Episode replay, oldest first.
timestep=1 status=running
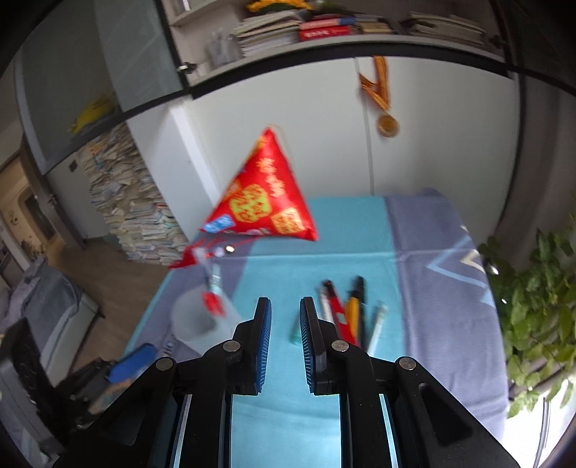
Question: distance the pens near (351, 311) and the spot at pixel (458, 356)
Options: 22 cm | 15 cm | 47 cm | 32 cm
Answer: 15 cm

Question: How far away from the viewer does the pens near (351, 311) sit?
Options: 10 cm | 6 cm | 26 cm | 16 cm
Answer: 26 cm

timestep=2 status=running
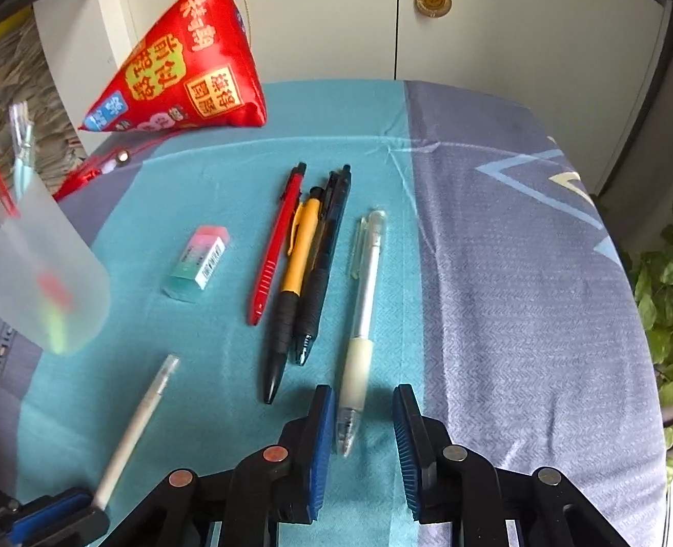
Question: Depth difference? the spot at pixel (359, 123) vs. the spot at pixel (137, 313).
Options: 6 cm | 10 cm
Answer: 10 cm

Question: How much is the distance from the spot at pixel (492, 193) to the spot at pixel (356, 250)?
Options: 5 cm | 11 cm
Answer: 11 cm

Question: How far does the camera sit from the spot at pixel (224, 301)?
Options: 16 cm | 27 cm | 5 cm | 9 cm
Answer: 16 cm

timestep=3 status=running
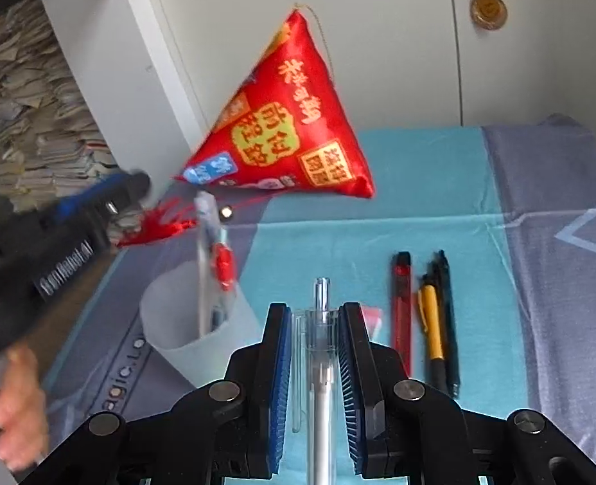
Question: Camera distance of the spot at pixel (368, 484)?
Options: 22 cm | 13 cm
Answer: 22 cm

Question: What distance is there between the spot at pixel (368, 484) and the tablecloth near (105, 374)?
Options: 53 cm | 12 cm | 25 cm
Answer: 25 cm

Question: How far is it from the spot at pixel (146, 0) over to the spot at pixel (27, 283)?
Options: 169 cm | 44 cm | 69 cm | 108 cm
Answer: 69 cm

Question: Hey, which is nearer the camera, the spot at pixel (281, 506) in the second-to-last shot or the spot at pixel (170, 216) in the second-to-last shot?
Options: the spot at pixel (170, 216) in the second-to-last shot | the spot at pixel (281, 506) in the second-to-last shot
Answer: the spot at pixel (281, 506) in the second-to-last shot

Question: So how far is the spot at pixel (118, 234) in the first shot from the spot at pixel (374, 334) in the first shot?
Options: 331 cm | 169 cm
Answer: 169 cm

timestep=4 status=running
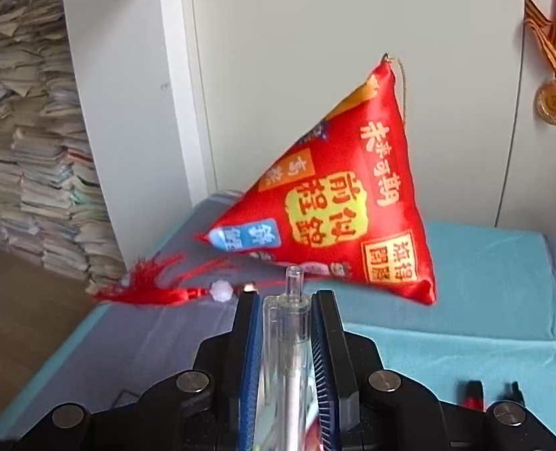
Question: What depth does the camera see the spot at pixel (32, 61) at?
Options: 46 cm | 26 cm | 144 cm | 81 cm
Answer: 81 cm

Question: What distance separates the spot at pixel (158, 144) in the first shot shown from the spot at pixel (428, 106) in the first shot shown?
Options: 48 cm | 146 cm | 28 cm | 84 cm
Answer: 84 cm

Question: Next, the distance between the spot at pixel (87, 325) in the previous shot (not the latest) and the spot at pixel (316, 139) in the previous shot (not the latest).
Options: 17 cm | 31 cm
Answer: 31 cm

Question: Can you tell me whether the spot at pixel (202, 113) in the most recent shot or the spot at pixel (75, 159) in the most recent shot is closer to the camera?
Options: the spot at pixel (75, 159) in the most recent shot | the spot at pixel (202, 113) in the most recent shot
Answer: the spot at pixel (202, 113) in the most recent shot

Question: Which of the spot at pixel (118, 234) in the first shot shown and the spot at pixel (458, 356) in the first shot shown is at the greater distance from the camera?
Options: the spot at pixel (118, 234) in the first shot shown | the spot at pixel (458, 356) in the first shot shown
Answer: the spot at pixel (118, 234) in the first shot shown

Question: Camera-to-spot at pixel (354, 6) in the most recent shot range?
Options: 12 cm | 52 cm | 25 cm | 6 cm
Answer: 52 cm

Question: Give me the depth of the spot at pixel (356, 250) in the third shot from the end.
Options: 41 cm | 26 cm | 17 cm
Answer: 17 cm

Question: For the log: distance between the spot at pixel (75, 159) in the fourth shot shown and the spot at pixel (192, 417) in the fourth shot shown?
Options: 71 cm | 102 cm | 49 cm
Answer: 102 cm

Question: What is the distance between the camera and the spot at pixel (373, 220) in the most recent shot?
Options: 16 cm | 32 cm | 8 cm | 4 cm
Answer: 32 cm

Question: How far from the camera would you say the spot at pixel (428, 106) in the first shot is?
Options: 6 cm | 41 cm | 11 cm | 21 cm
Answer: 41 cm

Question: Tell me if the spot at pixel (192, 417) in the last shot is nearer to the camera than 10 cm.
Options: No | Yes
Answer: Yes

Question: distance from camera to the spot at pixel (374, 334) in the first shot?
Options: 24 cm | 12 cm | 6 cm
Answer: 24 cm

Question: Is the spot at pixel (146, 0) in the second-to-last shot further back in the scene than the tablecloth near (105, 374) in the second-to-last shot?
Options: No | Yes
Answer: Yes

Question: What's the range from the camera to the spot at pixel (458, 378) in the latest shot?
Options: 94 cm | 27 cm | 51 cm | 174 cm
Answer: 27 cm

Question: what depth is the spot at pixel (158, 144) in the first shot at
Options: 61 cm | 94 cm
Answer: 61 cm

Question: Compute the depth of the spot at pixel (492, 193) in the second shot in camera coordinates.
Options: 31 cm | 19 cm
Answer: 19 cm

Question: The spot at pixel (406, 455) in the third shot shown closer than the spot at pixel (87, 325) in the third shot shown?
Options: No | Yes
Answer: Yes

